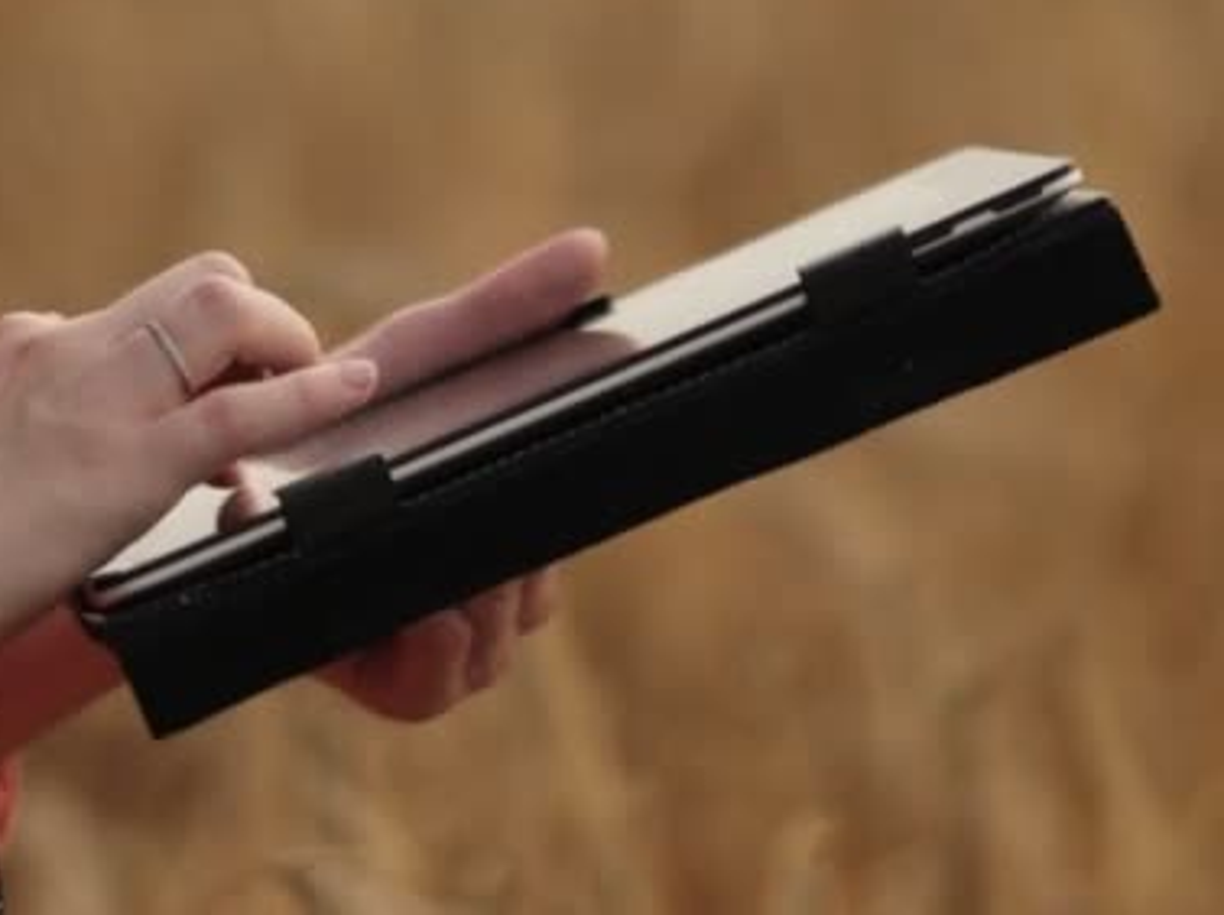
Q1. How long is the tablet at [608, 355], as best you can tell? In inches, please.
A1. 9.6 inches.

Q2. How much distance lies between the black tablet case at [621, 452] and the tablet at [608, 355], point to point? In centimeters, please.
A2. 3.4 centimeters.

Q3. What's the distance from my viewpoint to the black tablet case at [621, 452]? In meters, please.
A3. 1.585 meters.

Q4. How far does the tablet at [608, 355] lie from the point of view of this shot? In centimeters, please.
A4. 161.1 centimeters.

